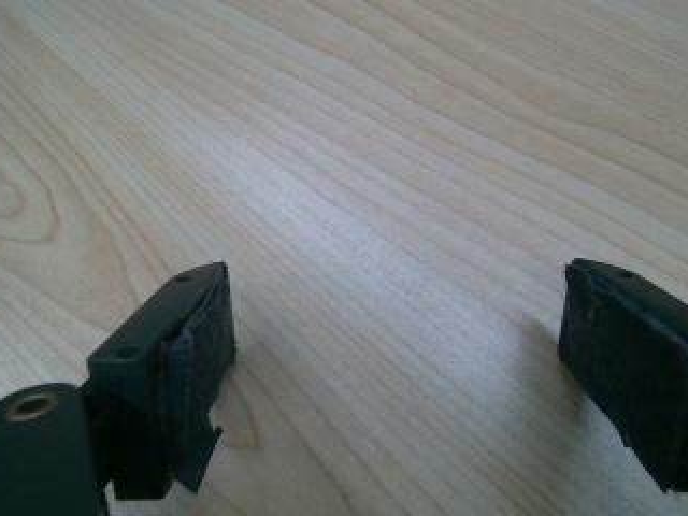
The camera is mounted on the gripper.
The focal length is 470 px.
**How far into the scene is pixel 536,400, counting from the camera in cm? Leave out the unit.**
9.9

**How far into the scene is pixel 443,97, counting from the camera in cm? Leave out the unit.**
14.3

**How far into the scene is pixel 364,340, counting from the camera in cm? Leave out the unit.**
10.6

**How far into the scene is pixel 598,274, counting from the camera in cm? Leave out the unit.**
8.0

